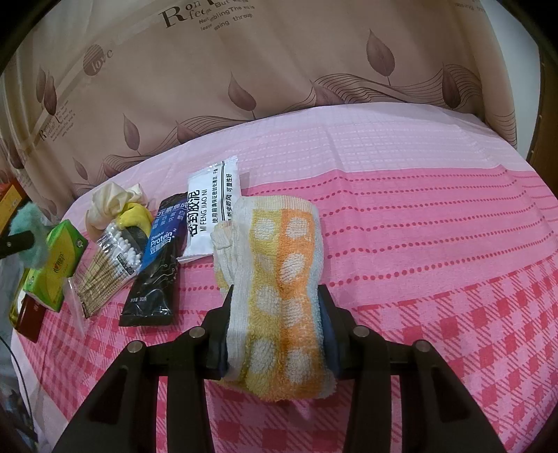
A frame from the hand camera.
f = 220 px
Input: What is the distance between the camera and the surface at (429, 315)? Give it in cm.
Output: 9.4 cm
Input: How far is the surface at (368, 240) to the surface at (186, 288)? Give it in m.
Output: 0.136 m
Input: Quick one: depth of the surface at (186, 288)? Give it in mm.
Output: 150 mm
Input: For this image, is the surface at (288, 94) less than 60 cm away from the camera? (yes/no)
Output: Yes
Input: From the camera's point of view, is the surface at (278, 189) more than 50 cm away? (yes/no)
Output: No
